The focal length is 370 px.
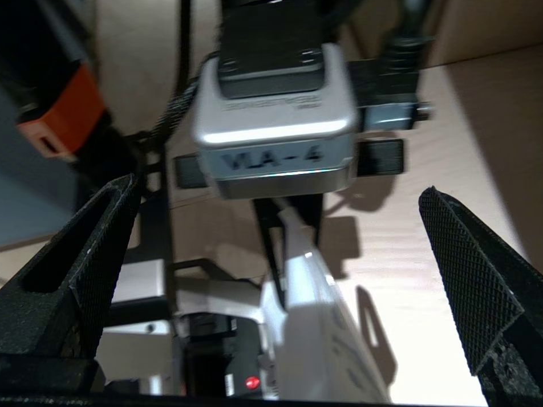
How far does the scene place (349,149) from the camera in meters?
0.092

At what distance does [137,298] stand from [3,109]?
581 millimetres

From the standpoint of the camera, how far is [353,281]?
0.331m

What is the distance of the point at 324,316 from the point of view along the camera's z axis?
0.162m

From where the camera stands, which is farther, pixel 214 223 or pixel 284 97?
pixel 214 223

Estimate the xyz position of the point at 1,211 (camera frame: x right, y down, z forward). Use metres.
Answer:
(-0.799, 0.023, 1.042)

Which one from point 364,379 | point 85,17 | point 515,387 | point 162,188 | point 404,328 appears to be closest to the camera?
point 515,387

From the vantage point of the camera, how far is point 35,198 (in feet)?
3.318

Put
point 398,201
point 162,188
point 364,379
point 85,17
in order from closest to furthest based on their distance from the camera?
point 364,379, point 398,201, point 162,188, point 85,17

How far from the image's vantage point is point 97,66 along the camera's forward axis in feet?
5.177

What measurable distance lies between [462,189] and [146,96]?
4.439ft

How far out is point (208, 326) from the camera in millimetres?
863

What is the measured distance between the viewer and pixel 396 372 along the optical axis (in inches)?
11.75

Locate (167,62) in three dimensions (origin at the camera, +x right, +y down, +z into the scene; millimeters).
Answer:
(-429, -580, 1495)

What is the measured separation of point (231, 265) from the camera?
1.121 m

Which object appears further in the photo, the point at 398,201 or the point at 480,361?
the point at 398,201

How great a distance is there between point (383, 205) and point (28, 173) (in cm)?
93.3

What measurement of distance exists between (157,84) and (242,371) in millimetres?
1150

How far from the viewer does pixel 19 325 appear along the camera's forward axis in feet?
0.207

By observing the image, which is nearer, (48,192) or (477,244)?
(477,244)

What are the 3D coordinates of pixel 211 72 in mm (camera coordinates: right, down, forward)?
(-16, -36, 100)

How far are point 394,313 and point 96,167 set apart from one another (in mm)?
402

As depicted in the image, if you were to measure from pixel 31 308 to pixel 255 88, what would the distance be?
7.1 centimetres
